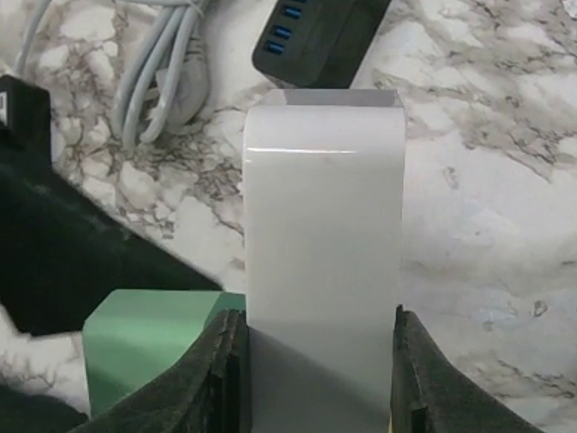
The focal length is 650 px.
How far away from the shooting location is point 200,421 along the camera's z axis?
91 millimetres

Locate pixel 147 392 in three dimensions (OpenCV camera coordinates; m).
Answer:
(-0.021, 0.026, 0.097)

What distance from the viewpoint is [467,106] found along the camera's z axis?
328mm

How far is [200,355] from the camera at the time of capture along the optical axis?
11.2cm

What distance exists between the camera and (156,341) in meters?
0.16

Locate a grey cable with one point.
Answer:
[175,46]

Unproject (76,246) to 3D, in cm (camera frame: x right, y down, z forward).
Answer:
(-5.9, 0.9, 18.6)

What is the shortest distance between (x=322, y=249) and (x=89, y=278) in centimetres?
9.1

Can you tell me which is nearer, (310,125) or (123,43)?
(310,125)

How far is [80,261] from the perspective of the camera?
18.8 centimetres

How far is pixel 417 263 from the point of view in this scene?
0.33 meters

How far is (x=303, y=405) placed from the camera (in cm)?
13.6

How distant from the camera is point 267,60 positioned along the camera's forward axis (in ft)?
1.19

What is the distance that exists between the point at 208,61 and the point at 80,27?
0.13m

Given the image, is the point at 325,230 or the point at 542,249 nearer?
the point at 325,230

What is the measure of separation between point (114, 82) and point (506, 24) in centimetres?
27.1

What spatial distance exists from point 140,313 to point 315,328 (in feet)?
0.18
